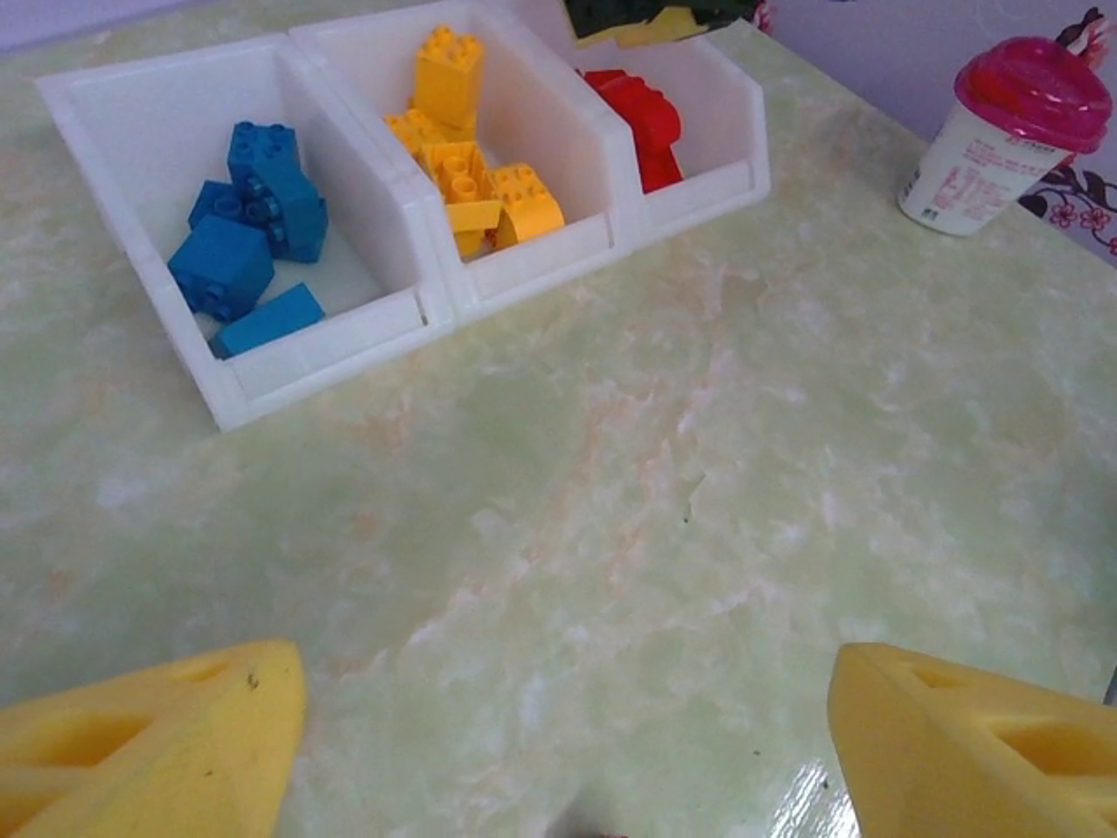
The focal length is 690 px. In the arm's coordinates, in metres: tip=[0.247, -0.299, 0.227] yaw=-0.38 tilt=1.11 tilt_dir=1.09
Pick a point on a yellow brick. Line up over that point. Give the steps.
Yellow brick: pixel (451, 60)
Going straight down, the gripper lands at: (465, 785)
Gap right in the image ≈ -0.047 m
Gap up in the image ≈ 0.355 m
Image right, in the arm's axes = (cos(yaw), sin(yaw)) = (cos(-0.38), sin(-0.38)) = (0.929, -0.371)
Image up, in the arm's axes = (-sin(yaw), cos(yaw)) = (0.371, 0.929)
Move = gap right * image right + gap up * image up = -0.047 * (0.929, -0.371) + 0.355 * (0.371, 0.929) = (0.088, 0.347) m
Goal = tip + move = (0.247, -0.299) + (0.088, 0.347) = (0.335, 0.048) m
Length of the move = sqrt(0.088^2 + 0.347^2) = 0.358 m
Lined up to begin with (within 0.02 m)? 0.358 >= 0.02, so no
